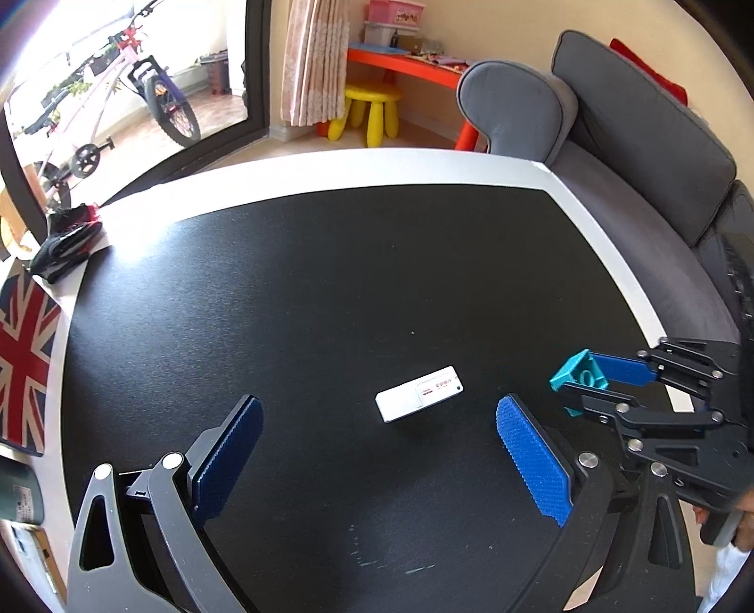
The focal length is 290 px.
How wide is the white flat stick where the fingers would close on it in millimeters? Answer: 20mm
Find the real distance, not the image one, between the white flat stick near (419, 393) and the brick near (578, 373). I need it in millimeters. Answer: 107mm
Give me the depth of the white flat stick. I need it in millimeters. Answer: 181mm
